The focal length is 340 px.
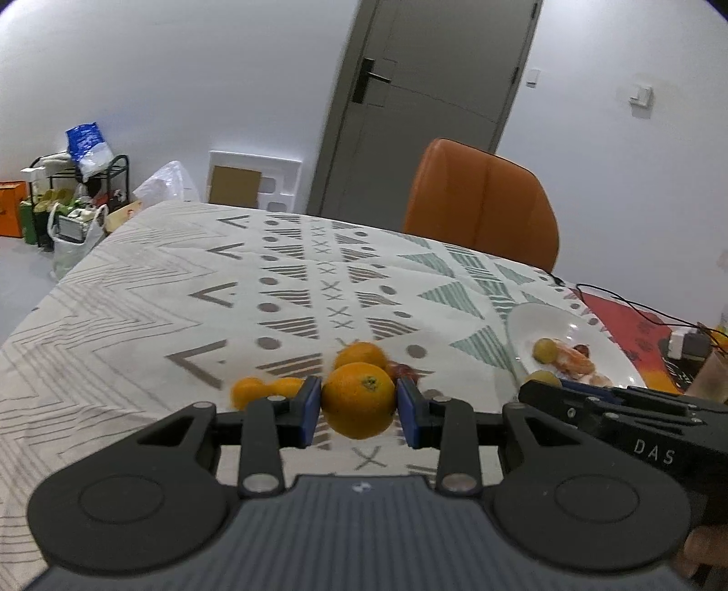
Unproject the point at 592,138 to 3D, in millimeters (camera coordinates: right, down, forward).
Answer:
(878, -627, 945)

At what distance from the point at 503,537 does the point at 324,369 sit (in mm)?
207

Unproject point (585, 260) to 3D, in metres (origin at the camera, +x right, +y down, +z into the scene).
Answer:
(0.808, -0.155, 1.017)

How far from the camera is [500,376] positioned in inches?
11.39

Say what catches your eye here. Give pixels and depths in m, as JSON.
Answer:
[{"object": "round orange citrus fruit", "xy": [357, 398], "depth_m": 0.129}, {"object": "patterned tablecloth", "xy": [137, 291], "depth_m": 0.255}]

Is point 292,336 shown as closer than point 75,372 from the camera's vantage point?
No

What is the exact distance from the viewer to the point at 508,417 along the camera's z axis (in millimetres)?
87

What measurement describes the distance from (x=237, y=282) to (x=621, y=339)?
23.63 inches

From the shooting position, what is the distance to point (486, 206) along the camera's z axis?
31.16 inches

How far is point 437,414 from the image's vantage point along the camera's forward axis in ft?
0.339

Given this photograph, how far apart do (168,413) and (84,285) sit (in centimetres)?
17.3

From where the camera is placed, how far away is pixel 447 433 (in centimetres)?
8.2

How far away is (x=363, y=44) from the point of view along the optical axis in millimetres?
1220

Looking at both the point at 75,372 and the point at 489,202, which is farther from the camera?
the point at 489,202

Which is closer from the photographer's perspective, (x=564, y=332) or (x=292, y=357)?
(x=292, y=357)

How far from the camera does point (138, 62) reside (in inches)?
41.51

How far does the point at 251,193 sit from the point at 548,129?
1.424 meters

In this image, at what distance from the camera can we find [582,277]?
3.384 ft
